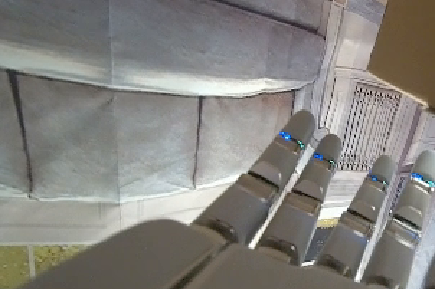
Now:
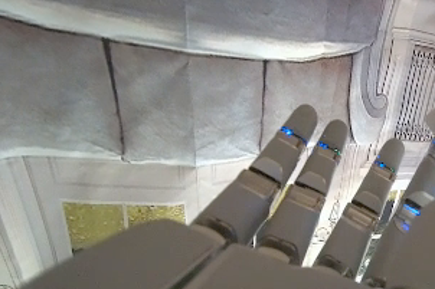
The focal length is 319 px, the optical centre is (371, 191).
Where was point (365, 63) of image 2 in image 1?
[307, 99]
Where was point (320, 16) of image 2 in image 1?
[261, 55]
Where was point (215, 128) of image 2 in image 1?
[142, 164]
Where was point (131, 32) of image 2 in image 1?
[44, 65]
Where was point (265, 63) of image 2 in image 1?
[201, 100]
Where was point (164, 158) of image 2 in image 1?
[82, 195]
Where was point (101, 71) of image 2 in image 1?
[5, 104]
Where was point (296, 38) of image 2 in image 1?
[234, 75]
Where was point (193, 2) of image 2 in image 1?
[120, 38]
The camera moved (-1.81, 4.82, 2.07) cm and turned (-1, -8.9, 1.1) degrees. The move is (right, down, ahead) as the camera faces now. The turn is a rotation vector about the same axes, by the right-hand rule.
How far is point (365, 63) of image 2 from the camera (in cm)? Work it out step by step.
Match in image 1: (307, 99)
Lens distortion: small, but non-square pixels can throw off triangulation
Depth ≈ 58.6 cm
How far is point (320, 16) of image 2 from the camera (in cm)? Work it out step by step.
Match in image 1: (261, 55)
Lens distortion: small, but non-square pixels can throw off triangulation
Depth ≈ 49.9 cm
